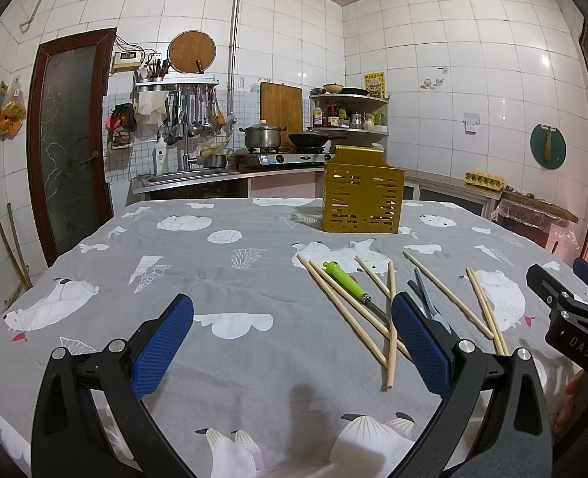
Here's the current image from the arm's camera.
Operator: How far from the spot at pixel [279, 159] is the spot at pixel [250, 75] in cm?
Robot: 86.5 cm
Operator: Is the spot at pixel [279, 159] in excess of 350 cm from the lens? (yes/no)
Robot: no
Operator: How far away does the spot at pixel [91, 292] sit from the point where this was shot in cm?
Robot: 21.7 cm
